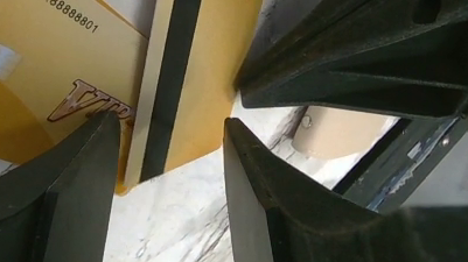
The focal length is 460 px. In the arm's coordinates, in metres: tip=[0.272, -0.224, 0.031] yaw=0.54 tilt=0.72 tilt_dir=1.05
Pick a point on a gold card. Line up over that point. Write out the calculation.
Gold card: at (47, 58)
Spot straight below the gripper: (145, 110)
Offset right in the picture ≈ -0.030 m
Offset up in the picture ≈ 0.030 m
Picture right, in the arm's axes = (cos(yaw), sin(yaw)) = (cos(0.54), sin(0.54)) = (0.858, 0.514)
Picture up, in the arm's axes = (-sin(yaw), cos(yaw)) = (-0.514, 0.858)
Move = offset right × picture right + offset up × picture up = -0.030 × (0.858, 0.514) + 0.030 × (-0.514, 0.858) = (-0.041, 0.010) m
New position = tip + move = (0.272, -0.224) + (-0.041, 0.010) = (0.231, -0.214) m
Length of the move = √((-0.041)² + 0.010²) = 0.042 m
Lined up before the move (within 0.02 m)? 0.042 ≥ 0.02, so no
